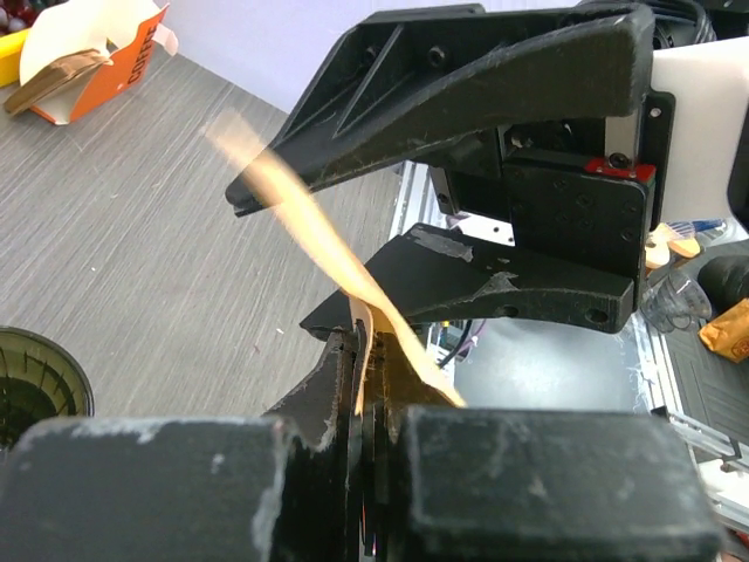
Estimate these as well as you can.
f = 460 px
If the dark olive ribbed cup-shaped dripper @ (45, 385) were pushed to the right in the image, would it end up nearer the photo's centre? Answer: yes
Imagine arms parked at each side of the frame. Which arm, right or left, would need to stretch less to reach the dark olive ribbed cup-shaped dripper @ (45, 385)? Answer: left
